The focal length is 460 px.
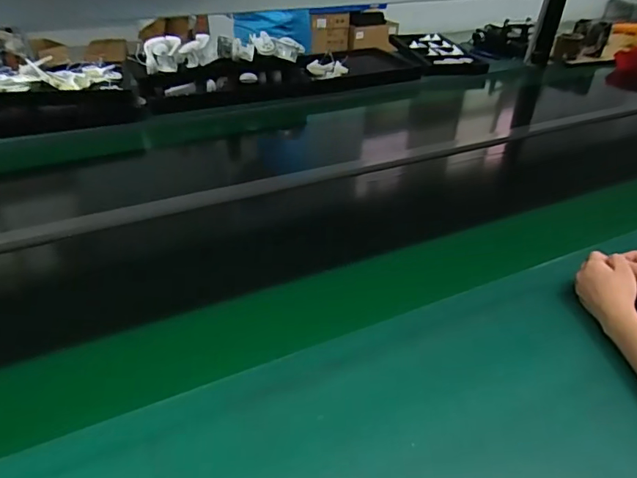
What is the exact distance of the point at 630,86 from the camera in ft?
5.474

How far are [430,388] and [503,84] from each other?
1.611 meters

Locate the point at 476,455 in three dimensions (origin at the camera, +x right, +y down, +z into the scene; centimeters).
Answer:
(16.0, 21.9, 47.0)

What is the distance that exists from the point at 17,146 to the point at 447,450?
120.3 cm

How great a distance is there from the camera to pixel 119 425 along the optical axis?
49.0 cm

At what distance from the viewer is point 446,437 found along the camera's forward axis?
482mm

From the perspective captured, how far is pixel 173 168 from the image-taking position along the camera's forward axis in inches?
55.38

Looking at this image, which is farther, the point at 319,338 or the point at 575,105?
the point at 575,105

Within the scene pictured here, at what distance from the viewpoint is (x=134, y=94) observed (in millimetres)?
1239

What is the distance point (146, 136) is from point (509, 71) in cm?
129.9

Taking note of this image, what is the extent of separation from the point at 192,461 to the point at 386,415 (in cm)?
20.6

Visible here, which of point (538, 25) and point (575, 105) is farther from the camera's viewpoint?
point (575, 105)

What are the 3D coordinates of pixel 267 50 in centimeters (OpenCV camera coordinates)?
(-14.3, -53.5, 131.6)

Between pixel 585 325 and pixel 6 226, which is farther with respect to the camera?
pixel 6 226

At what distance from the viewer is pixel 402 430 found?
0.487m

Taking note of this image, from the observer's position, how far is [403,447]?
47.2 centimetres

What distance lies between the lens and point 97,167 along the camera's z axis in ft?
4.189

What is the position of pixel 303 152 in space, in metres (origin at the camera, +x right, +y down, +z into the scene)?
(-0.086, -0.482, 2.593)

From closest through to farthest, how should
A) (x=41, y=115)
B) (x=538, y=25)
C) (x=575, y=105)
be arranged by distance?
(x=41, y=115)
(x=538, y=25)
(x=575, y=105)

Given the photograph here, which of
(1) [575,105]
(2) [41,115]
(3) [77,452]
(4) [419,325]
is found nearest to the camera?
(3) [77,452]

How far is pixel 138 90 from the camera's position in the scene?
1.241 meters

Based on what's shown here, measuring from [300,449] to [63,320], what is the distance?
4.004 ft

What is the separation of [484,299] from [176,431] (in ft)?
1.437
